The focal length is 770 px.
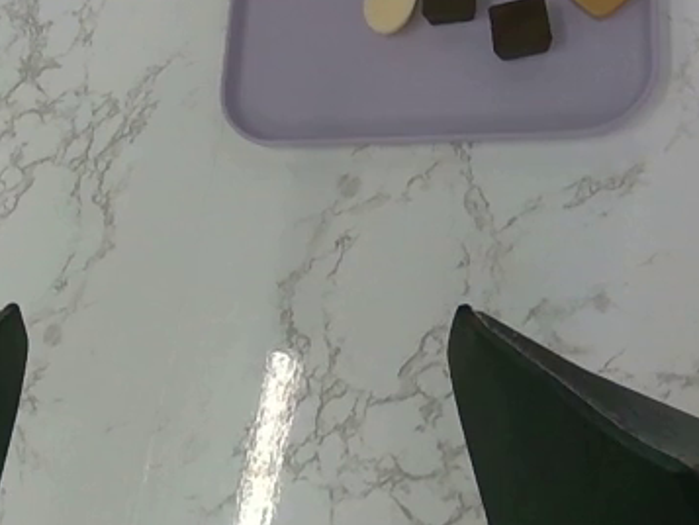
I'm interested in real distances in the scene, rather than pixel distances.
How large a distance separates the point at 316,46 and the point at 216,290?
0.483 feet

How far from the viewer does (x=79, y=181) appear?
450 millimetres

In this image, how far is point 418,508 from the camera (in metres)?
0.37

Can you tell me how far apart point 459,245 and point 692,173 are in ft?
0.35

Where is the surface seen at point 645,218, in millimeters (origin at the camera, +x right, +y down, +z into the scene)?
(134, -21, 369)

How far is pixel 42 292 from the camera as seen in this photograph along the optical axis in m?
0.44

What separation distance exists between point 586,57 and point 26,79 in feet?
1.11

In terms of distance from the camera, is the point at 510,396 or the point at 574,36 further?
the point at 574,36

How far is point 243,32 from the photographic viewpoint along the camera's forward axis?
0.44 metres

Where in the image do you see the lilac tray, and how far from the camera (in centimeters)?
(443, 85), 40.2 centimeters

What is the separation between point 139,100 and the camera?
1.478 ft

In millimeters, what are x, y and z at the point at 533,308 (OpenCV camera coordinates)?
(85, 21, 373)

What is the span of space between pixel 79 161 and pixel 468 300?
0.25m

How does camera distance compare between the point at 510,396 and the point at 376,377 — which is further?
the point at 376,377

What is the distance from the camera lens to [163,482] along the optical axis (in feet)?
1.31

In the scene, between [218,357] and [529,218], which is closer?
[529,218]

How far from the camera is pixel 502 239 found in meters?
0.38

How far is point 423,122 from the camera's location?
1.316ft
